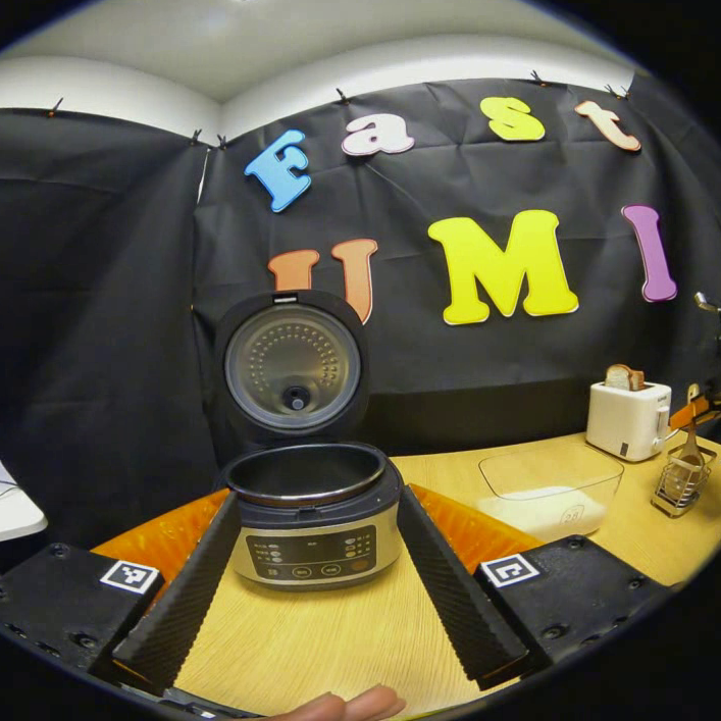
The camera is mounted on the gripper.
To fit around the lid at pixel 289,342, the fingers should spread 0.189 m.
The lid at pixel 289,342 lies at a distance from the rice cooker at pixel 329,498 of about 0.235 m.
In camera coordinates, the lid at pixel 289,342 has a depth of 0.423 m.
